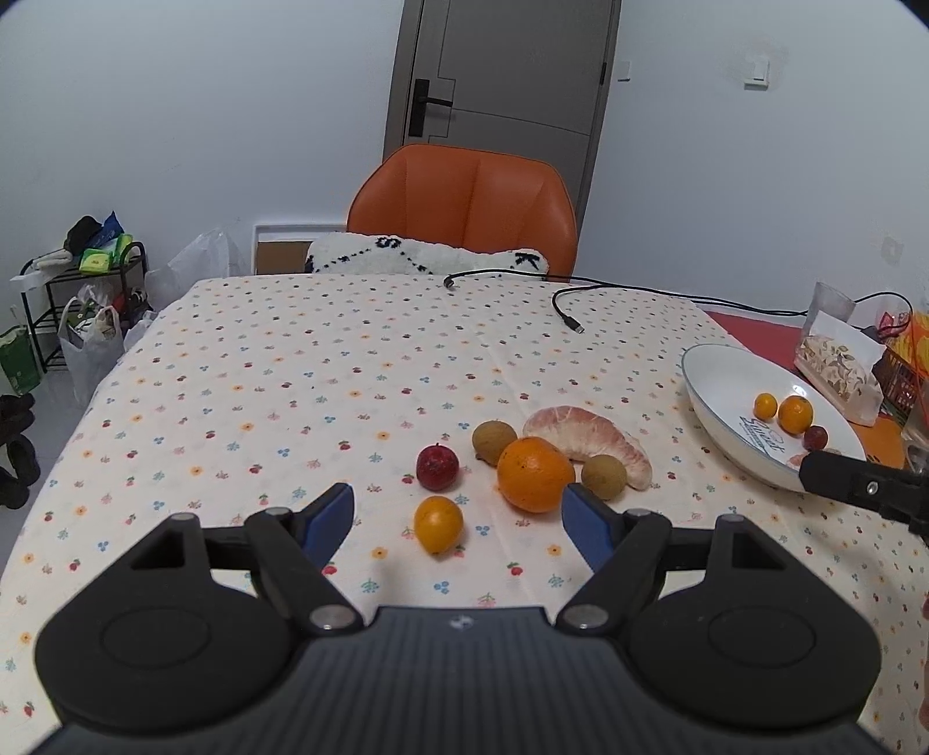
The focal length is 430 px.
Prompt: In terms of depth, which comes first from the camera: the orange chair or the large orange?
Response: Should be the large orange.

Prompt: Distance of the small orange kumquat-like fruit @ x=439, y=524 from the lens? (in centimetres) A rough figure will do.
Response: Estimated at 19 centimetres.

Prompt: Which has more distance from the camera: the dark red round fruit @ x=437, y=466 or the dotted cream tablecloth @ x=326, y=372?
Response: I'd go with the dotted cream tablecloth.

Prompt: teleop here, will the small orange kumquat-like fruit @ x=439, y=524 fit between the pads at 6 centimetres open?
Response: yes

